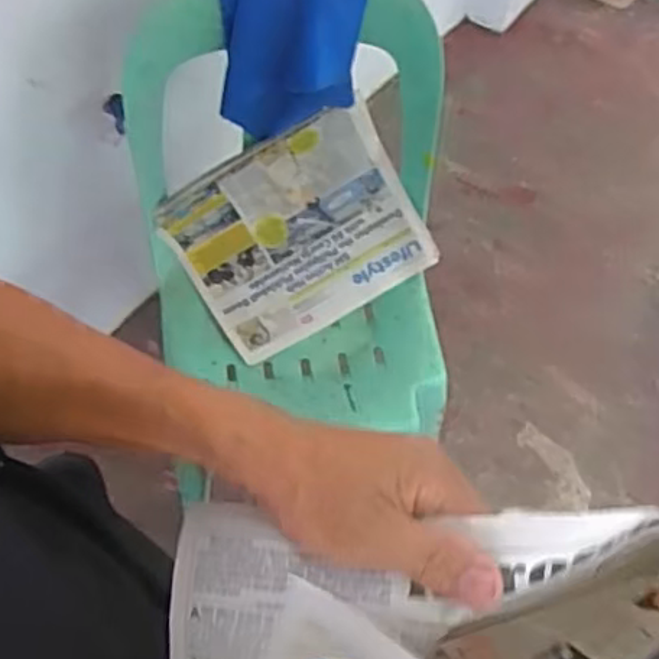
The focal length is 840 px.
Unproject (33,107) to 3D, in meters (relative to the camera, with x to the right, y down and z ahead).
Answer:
(-0.383, -0.287, 1.070)

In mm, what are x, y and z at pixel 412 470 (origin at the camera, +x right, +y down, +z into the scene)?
(39, 66, 392)

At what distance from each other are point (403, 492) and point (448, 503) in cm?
2.1

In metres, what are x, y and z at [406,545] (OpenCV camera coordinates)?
(0.034, 0.096, 0.374)

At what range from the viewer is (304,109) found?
109.9 centimetres

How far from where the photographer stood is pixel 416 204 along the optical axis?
3.922 ft

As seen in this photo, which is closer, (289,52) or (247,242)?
(289,52)

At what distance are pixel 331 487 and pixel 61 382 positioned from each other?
0.147 m

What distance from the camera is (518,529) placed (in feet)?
1.225

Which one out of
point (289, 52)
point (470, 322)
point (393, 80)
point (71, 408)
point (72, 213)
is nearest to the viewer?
point (71, 408)

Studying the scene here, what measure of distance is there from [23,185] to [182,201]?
210 millimetres

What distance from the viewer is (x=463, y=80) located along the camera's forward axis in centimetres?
191.9

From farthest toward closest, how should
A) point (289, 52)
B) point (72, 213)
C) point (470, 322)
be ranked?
point (470, 322) → point (72, 213) → point (289, 52)

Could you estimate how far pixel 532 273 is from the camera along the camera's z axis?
5.609ft

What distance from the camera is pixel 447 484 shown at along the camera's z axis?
1.271 feet

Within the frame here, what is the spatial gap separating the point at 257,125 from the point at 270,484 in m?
0.800

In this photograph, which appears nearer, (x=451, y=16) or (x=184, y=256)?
(x=184, y=256)

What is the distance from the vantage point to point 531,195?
1.789 meters

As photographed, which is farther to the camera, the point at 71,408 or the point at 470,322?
the point at 470,322

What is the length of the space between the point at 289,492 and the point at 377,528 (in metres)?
0.045

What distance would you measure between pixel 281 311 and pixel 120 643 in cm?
84.6

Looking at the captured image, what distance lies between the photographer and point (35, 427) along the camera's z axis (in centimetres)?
42.7

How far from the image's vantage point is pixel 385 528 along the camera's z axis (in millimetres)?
379
